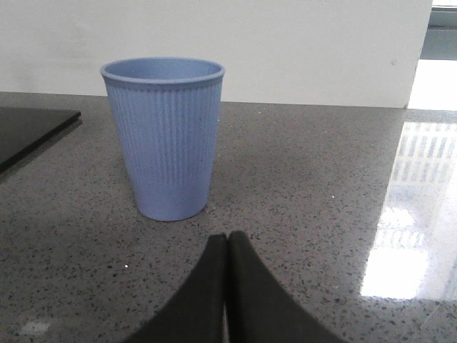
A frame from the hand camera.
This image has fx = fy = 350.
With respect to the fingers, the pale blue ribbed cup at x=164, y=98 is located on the left.
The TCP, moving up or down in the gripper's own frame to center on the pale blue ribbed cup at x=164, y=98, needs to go 3.4 centimeters up.
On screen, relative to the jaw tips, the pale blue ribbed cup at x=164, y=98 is higher.
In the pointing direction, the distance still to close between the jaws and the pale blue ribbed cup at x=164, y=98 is 11.2 centimeters.
